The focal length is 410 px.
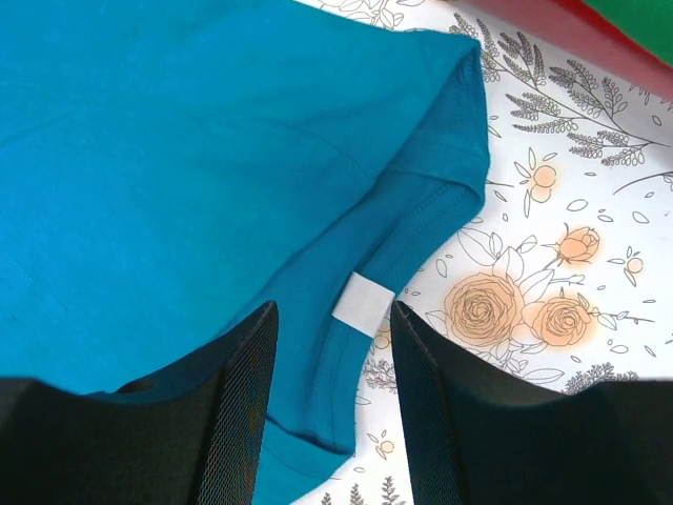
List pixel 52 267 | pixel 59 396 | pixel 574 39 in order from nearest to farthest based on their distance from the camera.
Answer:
pixel 59 396 < pixel 574 39 < pixel 52 267

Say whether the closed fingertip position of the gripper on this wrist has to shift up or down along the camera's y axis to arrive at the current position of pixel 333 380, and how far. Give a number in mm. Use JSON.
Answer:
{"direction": "down", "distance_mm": 46}

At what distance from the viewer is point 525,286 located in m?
0.207

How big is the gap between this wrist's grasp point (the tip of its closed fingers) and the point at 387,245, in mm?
67

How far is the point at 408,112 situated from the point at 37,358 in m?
0.242

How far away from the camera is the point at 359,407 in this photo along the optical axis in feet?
0.737

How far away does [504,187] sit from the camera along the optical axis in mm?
198

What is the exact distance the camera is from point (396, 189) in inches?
7.93

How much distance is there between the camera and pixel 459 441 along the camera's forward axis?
2.53 inches

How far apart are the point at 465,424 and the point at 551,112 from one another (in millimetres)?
178

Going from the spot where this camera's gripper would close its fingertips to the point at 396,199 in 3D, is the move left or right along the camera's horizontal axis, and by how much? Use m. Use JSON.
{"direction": "right", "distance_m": 0.031}

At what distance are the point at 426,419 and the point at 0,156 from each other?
243mm

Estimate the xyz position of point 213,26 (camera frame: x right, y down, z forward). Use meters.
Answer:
(-0.057, -0.106, 0.189)

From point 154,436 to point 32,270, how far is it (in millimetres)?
224

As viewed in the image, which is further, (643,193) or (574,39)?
(643,193)

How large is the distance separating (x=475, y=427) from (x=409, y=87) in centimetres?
16.4

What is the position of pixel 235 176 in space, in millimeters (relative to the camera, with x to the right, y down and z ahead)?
(-51, -41, 207)

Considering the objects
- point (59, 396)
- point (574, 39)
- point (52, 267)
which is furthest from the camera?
point (52, 267)

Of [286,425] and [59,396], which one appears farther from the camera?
[286,425]

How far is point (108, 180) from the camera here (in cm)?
21.0

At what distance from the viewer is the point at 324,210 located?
20.6cm

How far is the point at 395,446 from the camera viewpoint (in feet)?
0.748

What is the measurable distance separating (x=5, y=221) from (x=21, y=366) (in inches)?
3.28

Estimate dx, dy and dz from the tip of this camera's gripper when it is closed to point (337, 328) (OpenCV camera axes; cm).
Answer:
(0.1, 1.8, 6.7)

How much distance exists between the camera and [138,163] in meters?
0.208

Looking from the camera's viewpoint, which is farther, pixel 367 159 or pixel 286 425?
pixel 286 425

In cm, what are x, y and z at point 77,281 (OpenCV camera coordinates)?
(-14.1, 1.3, 22.3)
